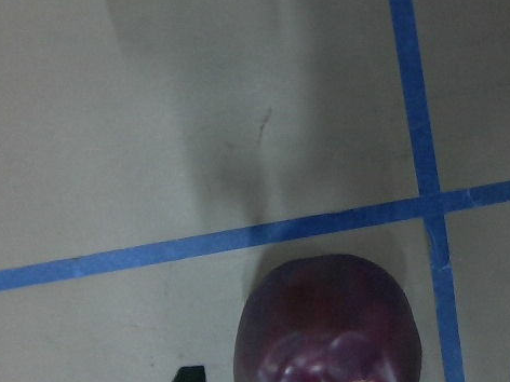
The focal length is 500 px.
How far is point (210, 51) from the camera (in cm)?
21.7
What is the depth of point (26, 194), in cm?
22.7
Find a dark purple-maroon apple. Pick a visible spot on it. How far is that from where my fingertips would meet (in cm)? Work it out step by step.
Where the fingertips would meet: at (356, 374), depth ≈ 16.0 cm
Dark purple-maroon apple: at (327, 363), depth ≈ 16.8 cm
Ahead = object depth − fingertip depth = 16.8 − 16.0 = 0.8 cm
Right of the fingertips ≈ -0.9 cm
Down from the fingertips ≈ -0.1 cm
Total distance = √(ahead² + right² + down²) = √(0.8² + (-0.9)² + (-0.1)²) = 1.2 cm
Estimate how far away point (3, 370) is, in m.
0.24
